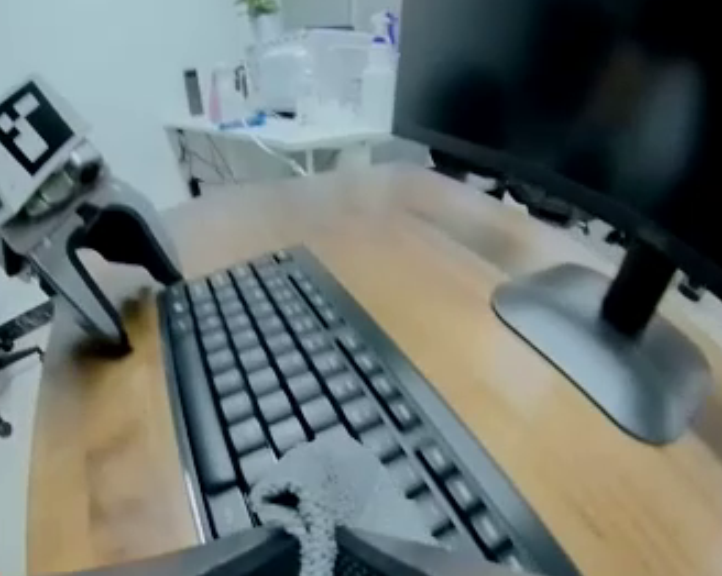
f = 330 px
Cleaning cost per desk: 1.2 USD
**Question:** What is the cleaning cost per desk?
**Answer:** 1.2 USD

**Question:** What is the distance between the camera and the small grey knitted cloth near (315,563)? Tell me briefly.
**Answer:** I'd estimate 0.076 metres.

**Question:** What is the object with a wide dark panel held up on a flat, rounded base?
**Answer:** It is a computer monitor on a stand.

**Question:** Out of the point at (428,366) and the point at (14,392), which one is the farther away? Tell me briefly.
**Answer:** Looks like the point at (14,392).

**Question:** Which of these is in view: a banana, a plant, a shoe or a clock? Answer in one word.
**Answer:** Plant

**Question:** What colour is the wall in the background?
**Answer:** The wall in the background is white.

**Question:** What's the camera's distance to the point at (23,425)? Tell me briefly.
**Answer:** Maybe 0.848 metres.

